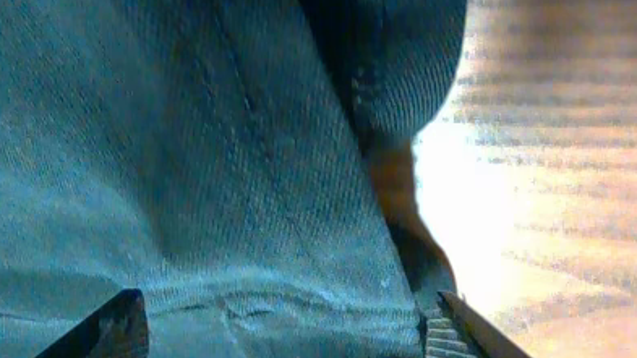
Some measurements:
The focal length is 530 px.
How far must the end effector travel sideways and vertically to aim directly at the grey garment at <115, 39>? Reply in plain English.
In the plane at right angles to the fingers, the tool must move to align with the grey garment at <115, 39> by 1.3 inches to the left and 1.8 inches up.

Would a 0.6 inches advance of the TCP along its approach vector fall short of the grey garment at <115, 39>? Yes or no?
Yes

